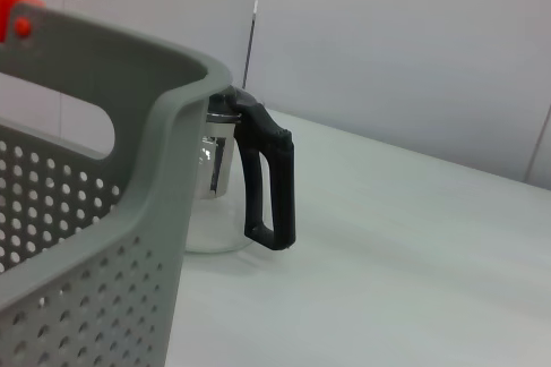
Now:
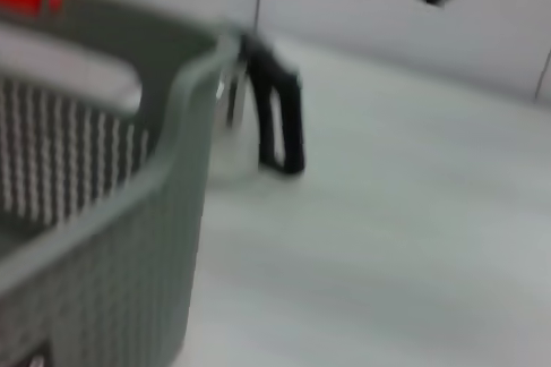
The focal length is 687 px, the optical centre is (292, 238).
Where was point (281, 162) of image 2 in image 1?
[269, 233]
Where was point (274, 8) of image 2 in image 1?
[258, 88]
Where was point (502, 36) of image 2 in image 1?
[492, 117]
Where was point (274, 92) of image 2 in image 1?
[262, 157]
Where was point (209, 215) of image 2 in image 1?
[188, 292]
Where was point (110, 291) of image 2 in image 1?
out of view
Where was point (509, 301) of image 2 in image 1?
out of view
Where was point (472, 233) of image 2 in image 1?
[478, 315]
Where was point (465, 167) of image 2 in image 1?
[463, 245]
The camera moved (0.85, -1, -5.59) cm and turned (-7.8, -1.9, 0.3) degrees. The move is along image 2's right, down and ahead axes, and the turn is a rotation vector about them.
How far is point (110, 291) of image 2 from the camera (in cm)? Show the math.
Same point in image 1: out of view, so can't triangulate
Estimated depth ≈ 28.7 cm
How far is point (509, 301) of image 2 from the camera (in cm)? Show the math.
Same point in image 1: out of view, so can't triangulate
Estimated depth ≈ 51.0 cm
